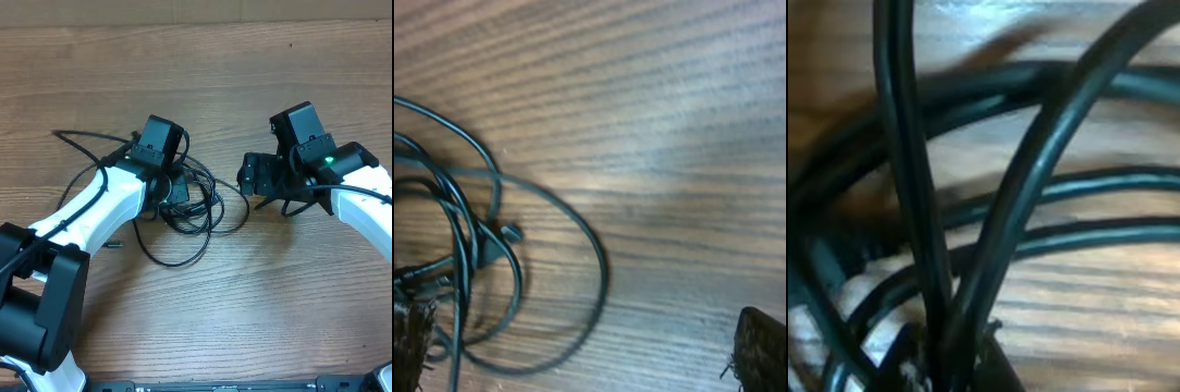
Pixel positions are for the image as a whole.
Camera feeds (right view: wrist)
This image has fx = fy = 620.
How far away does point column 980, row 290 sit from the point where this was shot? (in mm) 87 millimeters
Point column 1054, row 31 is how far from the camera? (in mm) 112 millimeters
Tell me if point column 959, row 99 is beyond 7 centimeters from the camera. Yes
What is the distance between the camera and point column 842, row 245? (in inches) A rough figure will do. 4 inches
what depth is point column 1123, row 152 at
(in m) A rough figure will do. 0.12 meters
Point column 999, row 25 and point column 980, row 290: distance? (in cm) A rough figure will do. 5 centimeters
